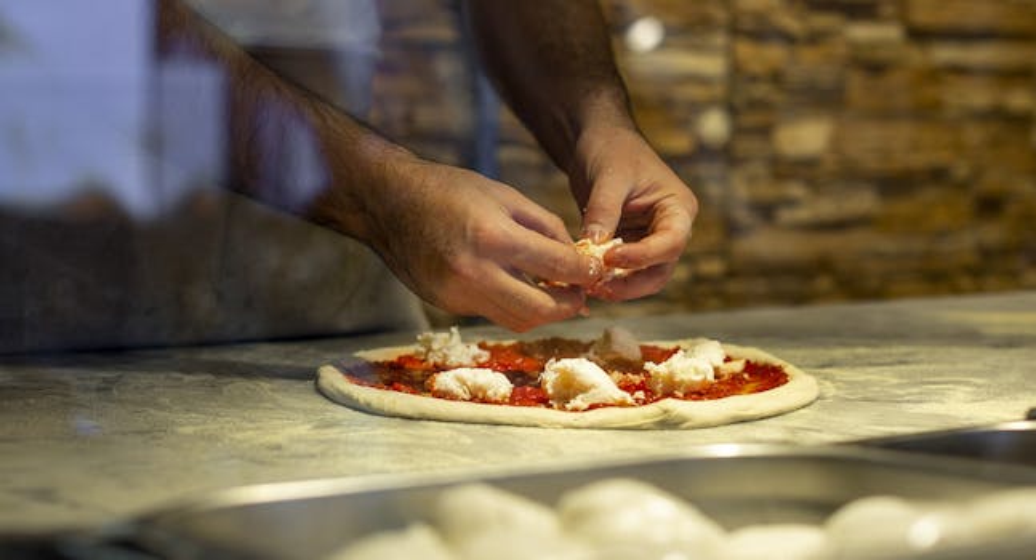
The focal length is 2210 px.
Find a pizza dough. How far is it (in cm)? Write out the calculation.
Location: (591, 416)
Endpoints: (317, 388), (807, 402)
Size in pixels = √((807 − 317)² + (402 − 388)²) = 490 px
Real size ≈ 29.8 cm
Distance from the camera = focal length × real size / size in pixels = 2210 × 29.8 / 490 = 134.4 cm
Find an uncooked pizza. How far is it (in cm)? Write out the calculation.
Location: (567, 381)
Endpoints: (317, 376), (817, 391)
Size in pixels = √((817 − 317)² + (391 − 376)²) = 500 px
Real size ≈ 31.8 cm
Distance from the camera = focal length × real size / size in pixels = 2210 × 31.8 / 500 = 140.6 cm
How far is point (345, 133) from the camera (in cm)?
155.0
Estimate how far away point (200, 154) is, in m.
1.655
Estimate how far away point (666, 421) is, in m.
1.324
